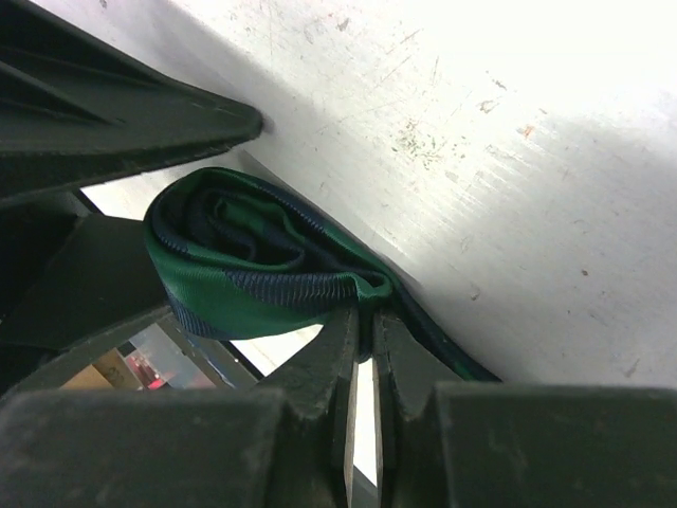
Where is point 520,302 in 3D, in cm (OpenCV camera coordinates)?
(4.4, 1.1, 10.6)

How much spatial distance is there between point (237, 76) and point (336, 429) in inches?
4.10

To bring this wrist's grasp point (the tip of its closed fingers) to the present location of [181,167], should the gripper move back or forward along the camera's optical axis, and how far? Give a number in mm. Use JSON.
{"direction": "forward", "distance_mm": 59}

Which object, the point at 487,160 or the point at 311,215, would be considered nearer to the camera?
the point at 487,160

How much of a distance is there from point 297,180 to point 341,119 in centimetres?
3.6

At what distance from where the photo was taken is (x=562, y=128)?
7.6 cm

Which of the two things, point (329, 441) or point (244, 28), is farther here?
point (244, 28)

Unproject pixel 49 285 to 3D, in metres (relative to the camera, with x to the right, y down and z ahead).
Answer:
(-0.103, 0.011, 0.171)

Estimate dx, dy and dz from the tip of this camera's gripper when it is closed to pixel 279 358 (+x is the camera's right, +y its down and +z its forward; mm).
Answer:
(-43, 44, 128)

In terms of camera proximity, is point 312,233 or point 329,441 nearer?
point 329,441

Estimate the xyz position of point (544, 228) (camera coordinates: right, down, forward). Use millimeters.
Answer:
(42, -5, 90)

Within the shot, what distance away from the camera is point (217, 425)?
33 millimetres

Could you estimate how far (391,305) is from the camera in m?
0.136

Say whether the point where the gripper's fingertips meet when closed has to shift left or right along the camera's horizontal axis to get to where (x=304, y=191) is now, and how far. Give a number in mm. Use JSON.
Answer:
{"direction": "left", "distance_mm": 20}

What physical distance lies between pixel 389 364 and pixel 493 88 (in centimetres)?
5.6

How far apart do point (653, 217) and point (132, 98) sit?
0.130 metres

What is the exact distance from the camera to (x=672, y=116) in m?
0.063

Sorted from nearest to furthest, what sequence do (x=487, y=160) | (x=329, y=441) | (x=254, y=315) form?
1. (x=329, y=441)
2. (x=487, y=160)
3. (x=254, y=315)

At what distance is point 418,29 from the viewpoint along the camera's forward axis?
0.085 metres

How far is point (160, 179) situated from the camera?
0.781 feet

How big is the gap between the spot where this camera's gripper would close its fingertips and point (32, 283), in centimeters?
12.1

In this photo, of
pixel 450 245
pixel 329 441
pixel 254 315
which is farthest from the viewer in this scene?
pixel 254 315

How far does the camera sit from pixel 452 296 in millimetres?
124

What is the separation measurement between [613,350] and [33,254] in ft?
0.613

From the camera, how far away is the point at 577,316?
0.097m

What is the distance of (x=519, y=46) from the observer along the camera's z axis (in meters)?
0.073
